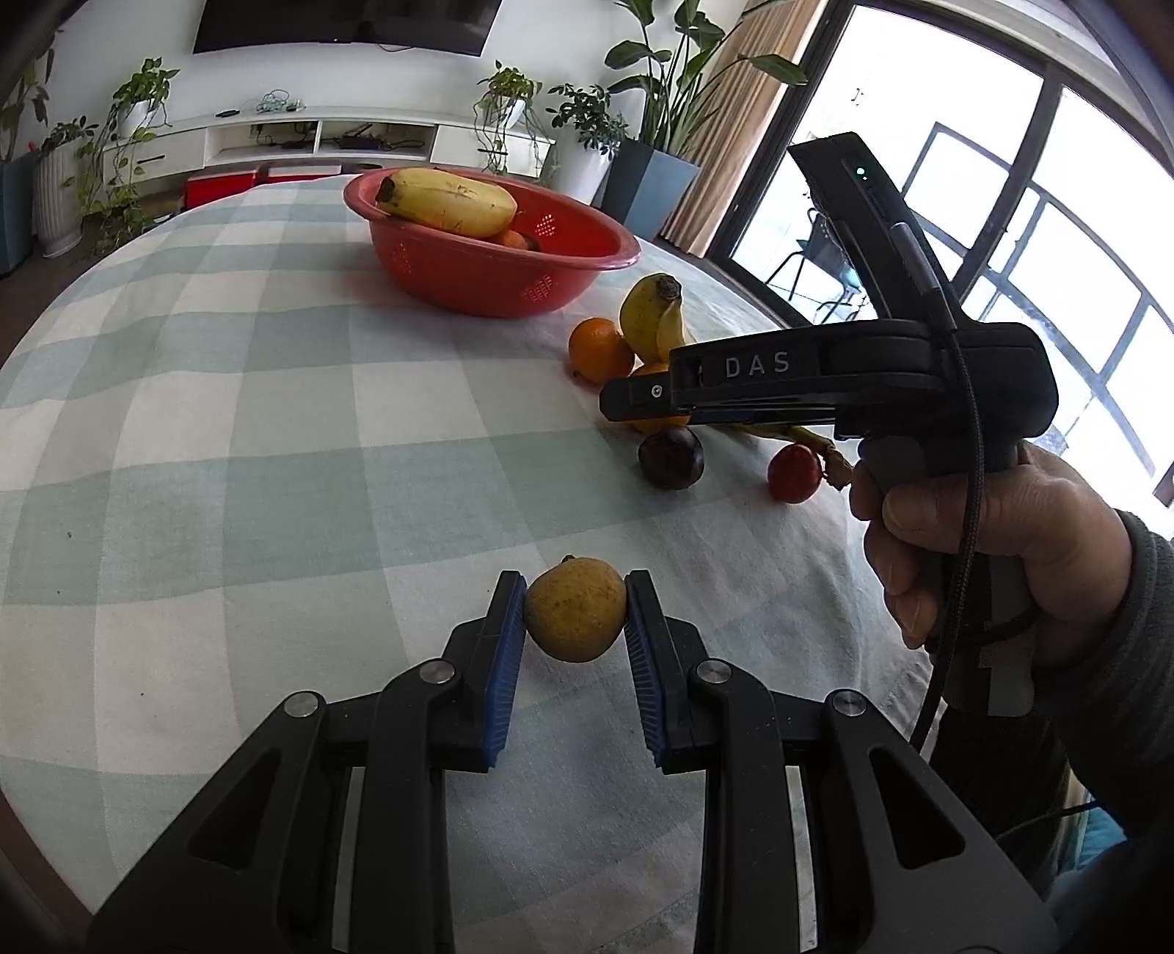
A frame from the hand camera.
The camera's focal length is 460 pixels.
> What's the pear's width?
about 2.8 cm
> Distance of the pear from the lens?
about 10.7 cm
